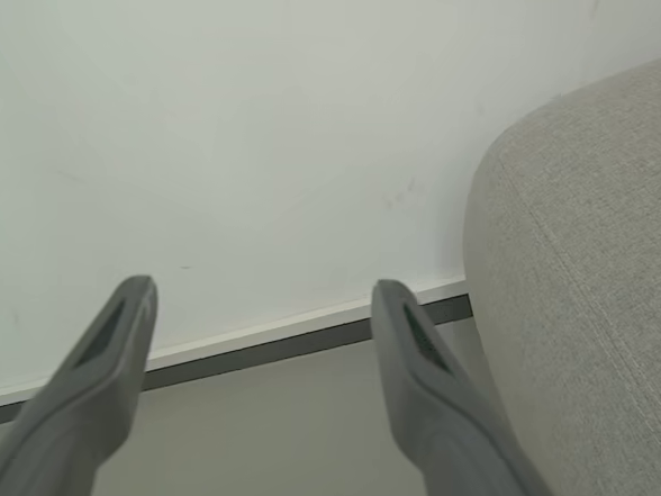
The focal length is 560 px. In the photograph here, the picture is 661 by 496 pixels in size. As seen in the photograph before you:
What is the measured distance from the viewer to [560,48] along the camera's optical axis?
1.869ft

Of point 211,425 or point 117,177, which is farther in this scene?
point 211,425

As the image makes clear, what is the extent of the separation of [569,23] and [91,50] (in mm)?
481

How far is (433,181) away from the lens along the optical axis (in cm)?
65.2

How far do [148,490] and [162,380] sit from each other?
0.180 m

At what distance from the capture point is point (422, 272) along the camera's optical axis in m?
0.728

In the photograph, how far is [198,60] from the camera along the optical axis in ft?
1.829

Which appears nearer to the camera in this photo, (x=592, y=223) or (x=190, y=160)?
(x=592, y=223)

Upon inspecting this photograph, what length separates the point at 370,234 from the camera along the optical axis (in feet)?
2.269

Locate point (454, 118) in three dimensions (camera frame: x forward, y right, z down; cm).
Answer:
(60.7, 13.2, -14.0)

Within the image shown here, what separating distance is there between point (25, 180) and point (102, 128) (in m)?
0.129

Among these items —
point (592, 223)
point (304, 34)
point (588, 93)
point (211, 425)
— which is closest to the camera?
point (592, 223)

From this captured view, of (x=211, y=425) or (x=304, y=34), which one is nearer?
(x=304, y=34)

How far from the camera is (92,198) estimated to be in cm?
64.4

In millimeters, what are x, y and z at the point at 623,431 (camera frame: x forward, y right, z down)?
(251, 130, 82)

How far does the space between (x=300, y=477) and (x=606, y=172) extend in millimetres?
481

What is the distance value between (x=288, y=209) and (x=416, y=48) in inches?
9.08

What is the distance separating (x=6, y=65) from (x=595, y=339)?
1.963ft

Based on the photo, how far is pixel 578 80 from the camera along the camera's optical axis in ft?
1.928

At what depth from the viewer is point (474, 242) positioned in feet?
1.519

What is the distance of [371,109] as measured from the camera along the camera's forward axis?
598 mm

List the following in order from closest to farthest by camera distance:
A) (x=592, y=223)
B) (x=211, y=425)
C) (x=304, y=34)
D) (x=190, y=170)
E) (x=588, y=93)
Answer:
(x=592, y=223) → (x=588, y=93) → (x=304, y=34) → (x=190, y=170) → (x=211, y=425)

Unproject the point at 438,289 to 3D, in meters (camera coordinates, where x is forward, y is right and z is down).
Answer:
(0.736, 0.141, 0.055)
